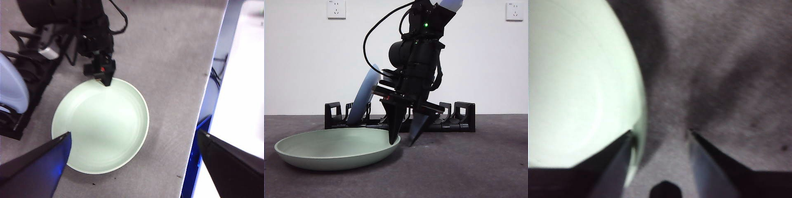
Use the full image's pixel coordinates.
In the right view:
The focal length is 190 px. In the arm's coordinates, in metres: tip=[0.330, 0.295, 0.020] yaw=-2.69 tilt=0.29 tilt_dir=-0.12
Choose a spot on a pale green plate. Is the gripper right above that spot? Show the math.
Pale green plate: at (573, 82)
Where the gripper would land: (665, 130)
Error right in the picture ~ -0.073 m
Error up in the picture ~ 0.033 m
Picture right, in the arm's axes = (cos(yaw), sin(yaw)) = (cos(-2.69), sin(-2.69)) = (-0.900, -0.436)
Picture up, in the arm's axes = (-sin(yaw), cos(yaw)) = (0.436, -0.900)
Move = error right * picture right + error up * picture up = -0.073 * (-0.900, -0.436) + 0.033 * (0.436, -0.900) = (0.080, 0.002) m
New position = tip + move = (0.330, 0.295) + (0.080, 0.002) = (0.410, 0.297) m
Distance to move = sqrt(0.080**2 + 0.002**2) = 0.080 m
Lined up (within 0.02 m)? 0.080 >= 0.02, so no
